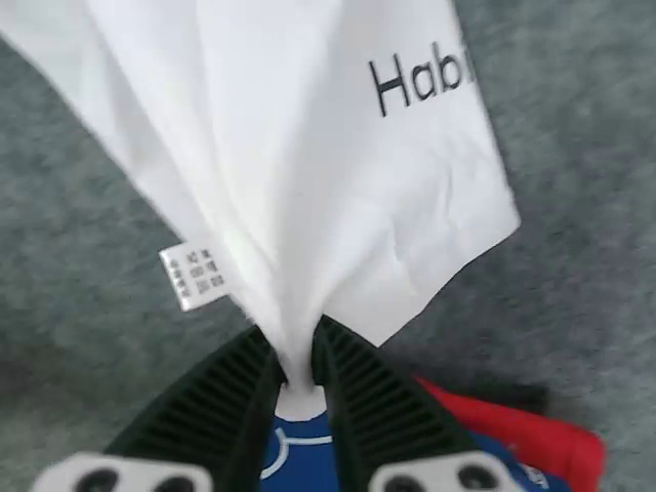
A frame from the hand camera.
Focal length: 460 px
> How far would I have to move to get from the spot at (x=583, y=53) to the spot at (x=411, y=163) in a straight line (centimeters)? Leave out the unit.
9.4
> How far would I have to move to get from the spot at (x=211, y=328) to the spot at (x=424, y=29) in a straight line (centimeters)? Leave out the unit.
16.8
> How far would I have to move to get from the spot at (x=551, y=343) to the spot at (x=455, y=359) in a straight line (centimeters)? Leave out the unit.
5.5
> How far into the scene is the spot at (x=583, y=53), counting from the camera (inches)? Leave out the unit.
7.9
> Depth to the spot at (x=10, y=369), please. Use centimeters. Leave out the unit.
23.1
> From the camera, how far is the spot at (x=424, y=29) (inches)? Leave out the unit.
7.1
